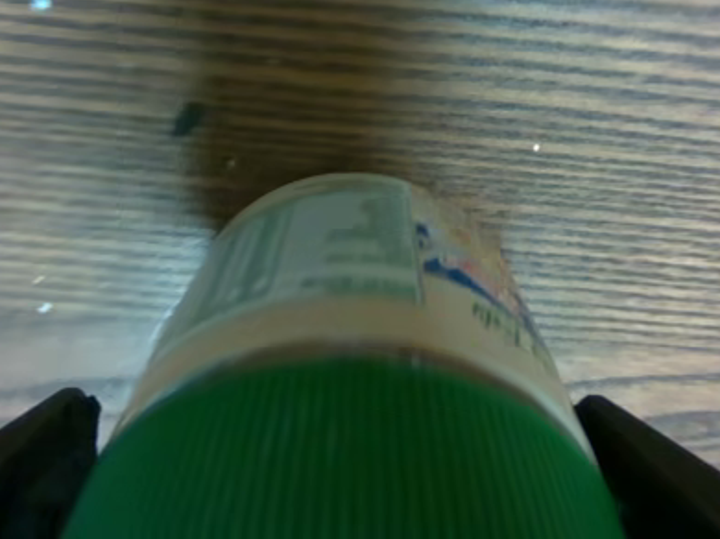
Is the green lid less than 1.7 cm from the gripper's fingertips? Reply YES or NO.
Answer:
NO
